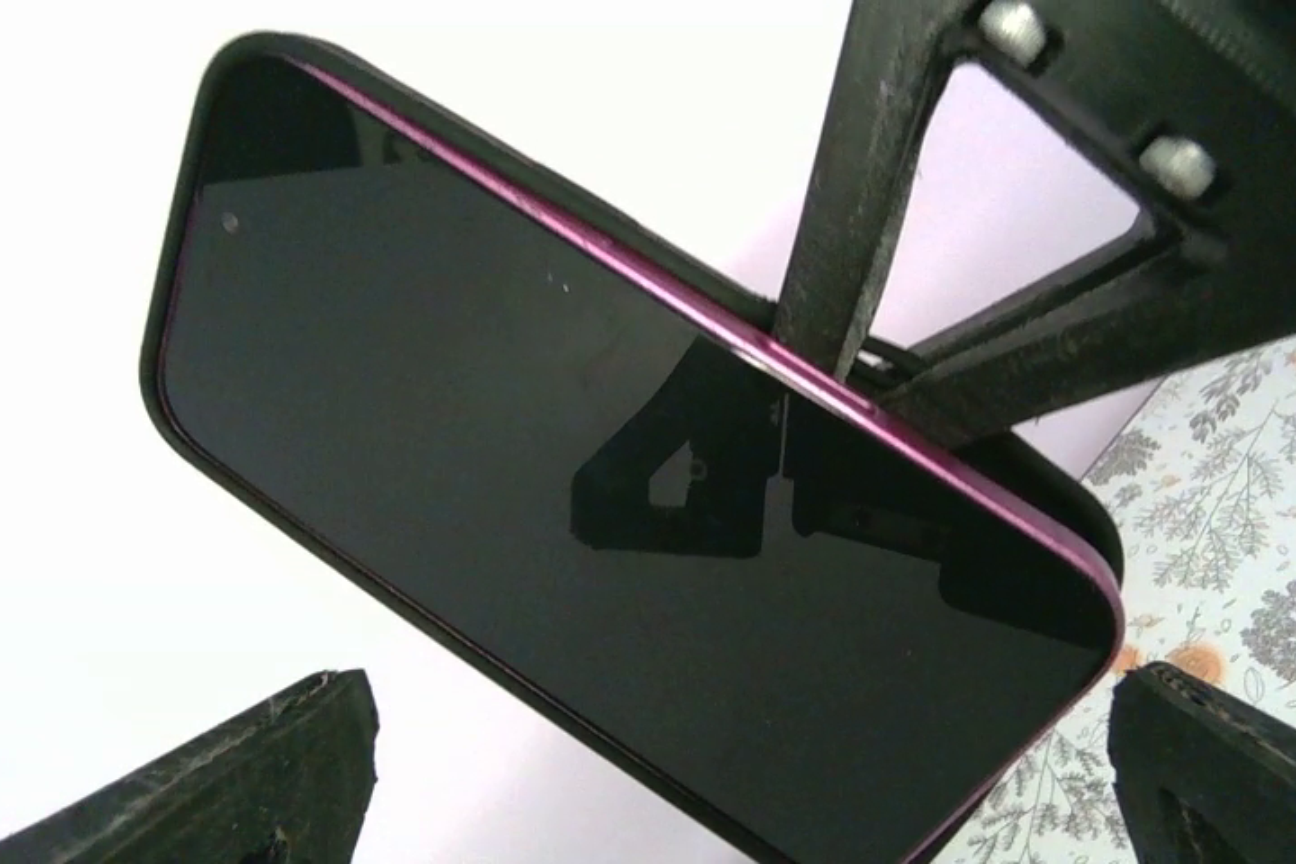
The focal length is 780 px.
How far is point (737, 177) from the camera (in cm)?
43.5
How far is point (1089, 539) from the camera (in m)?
0.103
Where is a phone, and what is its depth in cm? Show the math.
Position in the image: (589, 486)
Edges: (180, 185), (1010, 760)
Apparent size = √((1010 - 180)² + (760 - 185)²) = 1010 px
True size ≈ 14.9 cm
Distance = focal length × true size / apparent size = 780 × 14.9 / 1010 = 11.5 cm
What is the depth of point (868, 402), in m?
0.100
